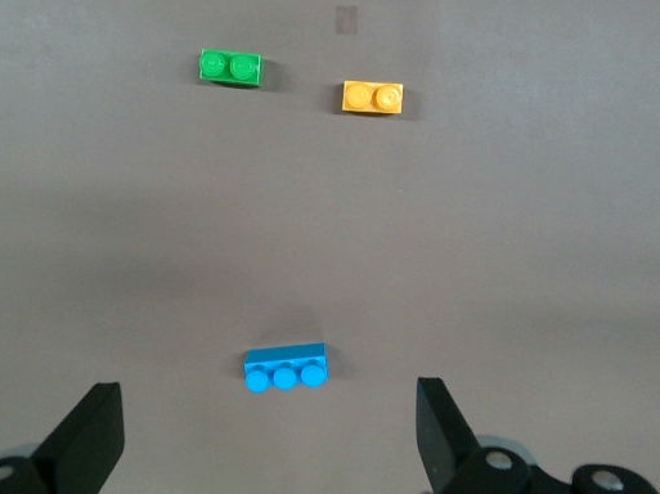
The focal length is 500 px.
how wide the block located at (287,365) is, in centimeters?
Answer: 5.2 cm.
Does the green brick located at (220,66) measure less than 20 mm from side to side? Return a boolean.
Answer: False
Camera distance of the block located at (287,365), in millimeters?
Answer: 571 mm.
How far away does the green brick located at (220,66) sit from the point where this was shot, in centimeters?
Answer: 51.6 cm.
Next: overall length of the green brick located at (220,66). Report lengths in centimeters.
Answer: 6.4 cm.
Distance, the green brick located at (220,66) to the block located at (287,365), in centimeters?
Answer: 34.0 cm.
